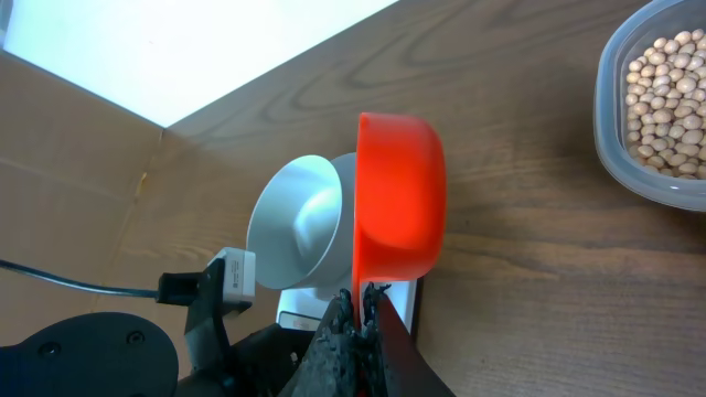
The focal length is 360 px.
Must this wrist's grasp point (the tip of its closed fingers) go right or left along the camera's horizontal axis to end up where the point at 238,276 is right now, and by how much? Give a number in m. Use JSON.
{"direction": "left", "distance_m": 0.077}

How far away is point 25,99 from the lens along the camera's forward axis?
0.776 metres

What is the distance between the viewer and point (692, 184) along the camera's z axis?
0.148m

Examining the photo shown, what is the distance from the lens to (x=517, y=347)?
0.231 meters

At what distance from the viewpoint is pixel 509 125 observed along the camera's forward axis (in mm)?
294

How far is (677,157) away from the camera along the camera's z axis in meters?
0.165

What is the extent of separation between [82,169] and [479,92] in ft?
2.988

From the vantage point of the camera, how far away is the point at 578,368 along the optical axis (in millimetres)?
207

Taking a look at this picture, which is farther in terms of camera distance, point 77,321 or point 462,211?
point 462,211

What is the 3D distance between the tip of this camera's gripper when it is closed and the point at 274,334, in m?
0.149

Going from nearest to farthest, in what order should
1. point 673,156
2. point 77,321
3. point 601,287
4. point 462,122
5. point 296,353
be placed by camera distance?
point 77,321, point 673,156, point 601,287, point 296,353, point 462,122

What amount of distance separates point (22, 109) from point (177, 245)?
0.502 metres

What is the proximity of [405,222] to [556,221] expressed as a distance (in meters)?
0.200

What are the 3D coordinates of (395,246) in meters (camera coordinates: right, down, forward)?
(0.011, 0.012, 0.089)

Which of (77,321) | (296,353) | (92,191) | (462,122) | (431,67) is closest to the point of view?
(77,321)

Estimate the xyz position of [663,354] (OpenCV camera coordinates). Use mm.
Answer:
(165, 83, 186)

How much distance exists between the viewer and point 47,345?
0.131m

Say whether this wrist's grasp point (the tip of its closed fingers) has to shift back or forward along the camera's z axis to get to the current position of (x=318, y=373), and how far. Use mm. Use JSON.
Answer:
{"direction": "back", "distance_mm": 34}

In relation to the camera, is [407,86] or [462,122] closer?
[462,122]

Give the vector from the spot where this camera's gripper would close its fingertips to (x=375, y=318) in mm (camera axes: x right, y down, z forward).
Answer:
(6, -8, -16)

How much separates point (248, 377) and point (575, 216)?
23.3 centimetres

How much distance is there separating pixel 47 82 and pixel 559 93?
1016mm

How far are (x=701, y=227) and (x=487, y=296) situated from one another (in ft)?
0.409

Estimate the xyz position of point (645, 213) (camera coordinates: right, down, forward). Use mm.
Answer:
(178, 10, 212)

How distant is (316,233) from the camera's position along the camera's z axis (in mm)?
343

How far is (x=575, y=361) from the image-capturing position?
0.209m

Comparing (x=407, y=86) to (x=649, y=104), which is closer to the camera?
(x=649, y=104)
